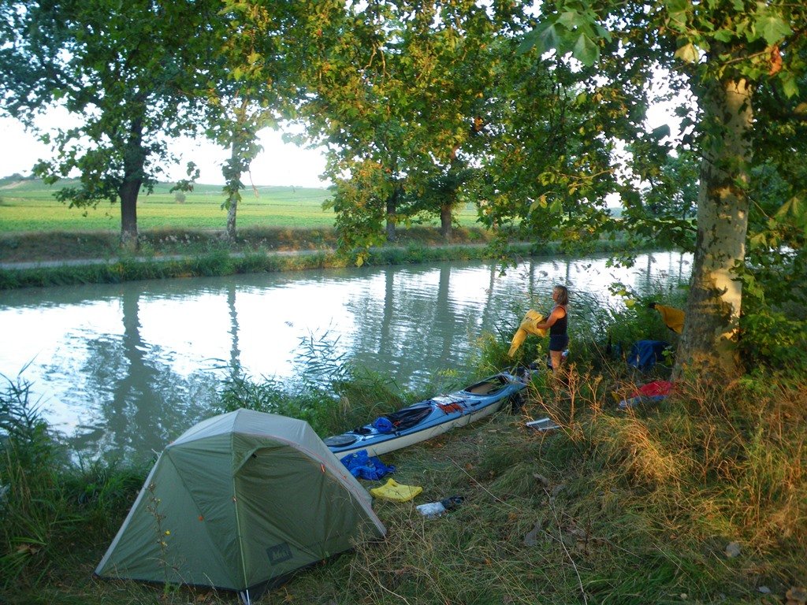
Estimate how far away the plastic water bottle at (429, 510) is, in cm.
547.3
